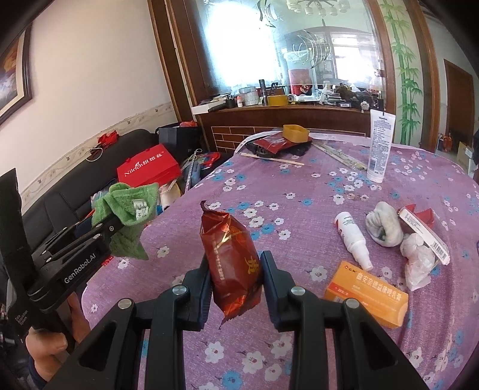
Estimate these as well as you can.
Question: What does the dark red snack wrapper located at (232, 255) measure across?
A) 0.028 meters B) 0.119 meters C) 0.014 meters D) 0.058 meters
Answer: A

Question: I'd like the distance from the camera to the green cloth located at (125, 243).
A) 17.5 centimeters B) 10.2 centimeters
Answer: A

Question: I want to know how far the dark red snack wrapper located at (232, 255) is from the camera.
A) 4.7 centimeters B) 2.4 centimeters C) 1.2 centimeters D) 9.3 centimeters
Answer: D

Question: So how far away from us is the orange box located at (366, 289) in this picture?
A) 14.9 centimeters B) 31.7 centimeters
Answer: A

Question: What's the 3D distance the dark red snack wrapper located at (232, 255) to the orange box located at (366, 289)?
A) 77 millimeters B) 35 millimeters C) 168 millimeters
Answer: C

